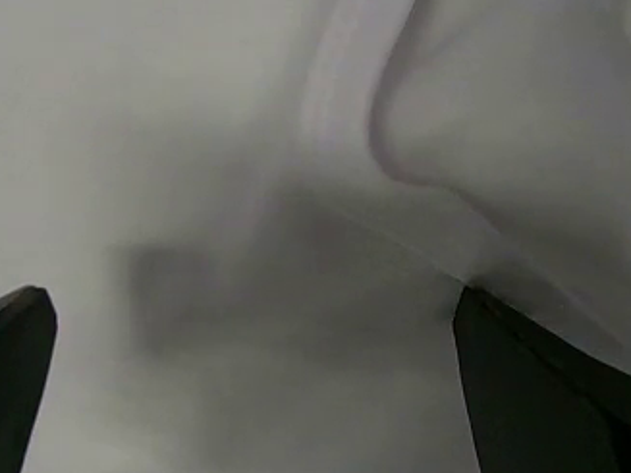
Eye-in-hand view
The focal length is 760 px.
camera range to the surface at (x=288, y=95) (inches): 6
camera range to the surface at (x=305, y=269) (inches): 6
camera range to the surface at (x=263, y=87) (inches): 6
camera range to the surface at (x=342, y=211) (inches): 6
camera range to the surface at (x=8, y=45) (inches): 6
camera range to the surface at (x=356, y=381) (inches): 7
